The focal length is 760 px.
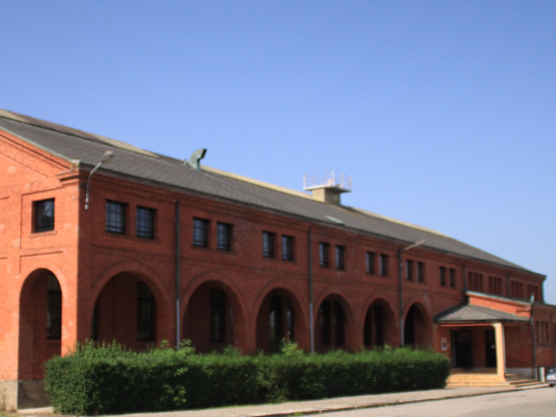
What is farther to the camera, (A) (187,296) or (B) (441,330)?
(B) (441,330)

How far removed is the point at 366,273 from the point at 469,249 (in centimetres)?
2286

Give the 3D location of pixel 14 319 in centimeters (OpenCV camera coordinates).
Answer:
(-828, 351, 2316)

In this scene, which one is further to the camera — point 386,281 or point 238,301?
point 386,281

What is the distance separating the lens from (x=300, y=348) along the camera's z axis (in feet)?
108

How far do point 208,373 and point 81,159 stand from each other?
25.9ft

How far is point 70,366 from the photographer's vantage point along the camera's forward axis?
20.4 meters

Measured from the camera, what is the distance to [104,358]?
67.0 ft

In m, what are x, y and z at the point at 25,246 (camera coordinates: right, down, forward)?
(-8.02, 1.20, 23.53)

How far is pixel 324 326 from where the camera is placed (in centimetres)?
3821

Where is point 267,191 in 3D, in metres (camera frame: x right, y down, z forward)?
(-0.59, -0.87, 39.85)

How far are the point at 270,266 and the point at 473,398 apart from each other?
9.74 meters

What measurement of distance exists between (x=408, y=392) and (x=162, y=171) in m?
14.4

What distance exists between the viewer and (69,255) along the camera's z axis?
22.4m

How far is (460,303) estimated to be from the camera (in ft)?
158

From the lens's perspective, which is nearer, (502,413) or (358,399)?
(502,413)

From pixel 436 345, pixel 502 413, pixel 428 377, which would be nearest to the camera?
pixel 502 413

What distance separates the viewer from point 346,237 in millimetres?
37334

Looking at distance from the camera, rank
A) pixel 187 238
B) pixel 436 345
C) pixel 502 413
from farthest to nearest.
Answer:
pixel 436 345 > pixel 187 238 > pixel 502 413

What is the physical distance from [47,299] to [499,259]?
44385mm

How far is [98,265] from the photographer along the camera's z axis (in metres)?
23.1

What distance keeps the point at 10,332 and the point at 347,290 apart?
17950 millimetres

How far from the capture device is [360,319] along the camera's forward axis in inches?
1477
